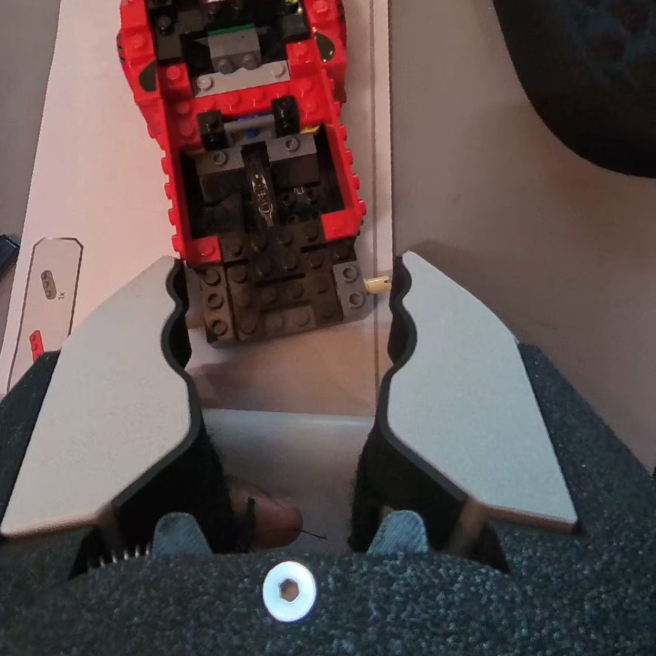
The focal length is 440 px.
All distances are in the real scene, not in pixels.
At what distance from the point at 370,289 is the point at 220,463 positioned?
0.069 metres

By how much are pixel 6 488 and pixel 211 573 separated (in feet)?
0.117

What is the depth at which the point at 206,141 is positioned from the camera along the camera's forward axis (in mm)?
130

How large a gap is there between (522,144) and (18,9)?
20.2 centimetres

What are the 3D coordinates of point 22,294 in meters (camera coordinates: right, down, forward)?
(-0.104, -0.012, 0.140)

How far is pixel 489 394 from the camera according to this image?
0.274 feet

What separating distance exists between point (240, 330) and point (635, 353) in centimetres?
12.4

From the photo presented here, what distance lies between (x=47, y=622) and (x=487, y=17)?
21.0 cm

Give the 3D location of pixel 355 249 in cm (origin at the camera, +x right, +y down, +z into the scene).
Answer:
(0.8, -2.5, 13.6)

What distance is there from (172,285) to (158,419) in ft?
0.147

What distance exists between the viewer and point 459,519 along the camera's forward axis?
2.70 inches

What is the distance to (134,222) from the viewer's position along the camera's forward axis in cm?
14.5

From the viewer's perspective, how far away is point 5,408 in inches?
2.94

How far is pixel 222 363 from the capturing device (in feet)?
0.458

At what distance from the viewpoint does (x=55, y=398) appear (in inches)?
3.05

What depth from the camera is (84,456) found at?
69 mm

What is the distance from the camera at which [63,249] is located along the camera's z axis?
142mm

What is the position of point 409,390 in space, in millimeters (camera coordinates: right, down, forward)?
(14, 11, 83)
